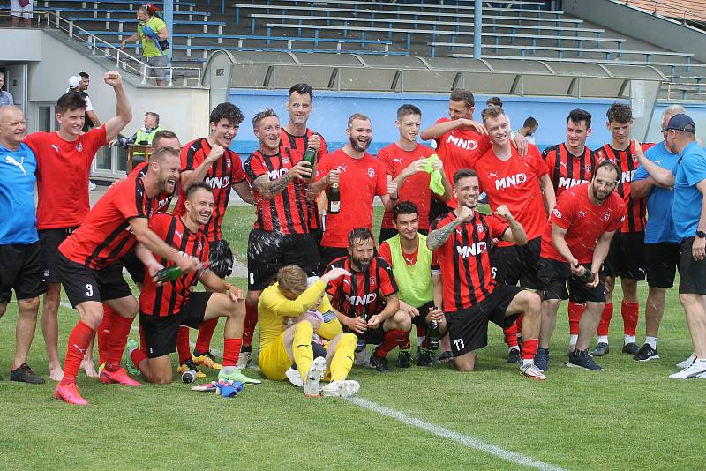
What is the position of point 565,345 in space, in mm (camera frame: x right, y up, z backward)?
(1991, -1030, -9766)

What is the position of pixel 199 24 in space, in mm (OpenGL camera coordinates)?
(-3835, 5293, -26078)

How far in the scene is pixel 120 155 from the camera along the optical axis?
2294 cm

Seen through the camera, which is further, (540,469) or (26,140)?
(26,140)

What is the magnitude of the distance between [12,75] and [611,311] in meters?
19.7

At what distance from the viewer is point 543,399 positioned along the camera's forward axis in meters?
7.28

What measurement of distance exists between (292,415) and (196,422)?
0.62 meters

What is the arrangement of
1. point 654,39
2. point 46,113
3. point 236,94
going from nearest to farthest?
point 236,94 < point 46,113 < point 654,39

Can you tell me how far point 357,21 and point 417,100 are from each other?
751cm

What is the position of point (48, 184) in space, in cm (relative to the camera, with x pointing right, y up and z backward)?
(-228, 38, -778)

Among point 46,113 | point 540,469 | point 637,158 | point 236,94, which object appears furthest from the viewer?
point 46,113

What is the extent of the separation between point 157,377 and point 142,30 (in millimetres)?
14938

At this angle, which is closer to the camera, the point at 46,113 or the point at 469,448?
the point at 469,448

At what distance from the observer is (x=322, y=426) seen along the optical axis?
6.45 m

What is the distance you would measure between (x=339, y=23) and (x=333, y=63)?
6.99 metres

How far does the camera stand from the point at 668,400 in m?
7.28

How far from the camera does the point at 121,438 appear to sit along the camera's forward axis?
612 centimetres

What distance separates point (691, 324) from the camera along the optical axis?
8.31m

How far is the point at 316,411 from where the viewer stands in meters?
6.86

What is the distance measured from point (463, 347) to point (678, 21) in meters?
27.8

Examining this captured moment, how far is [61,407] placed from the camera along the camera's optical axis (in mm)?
6887

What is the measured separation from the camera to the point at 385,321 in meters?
8.33
